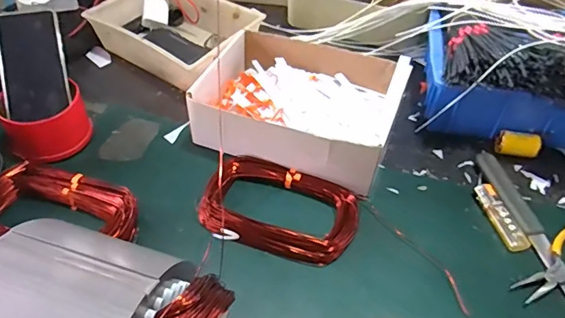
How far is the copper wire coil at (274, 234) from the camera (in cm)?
51.4
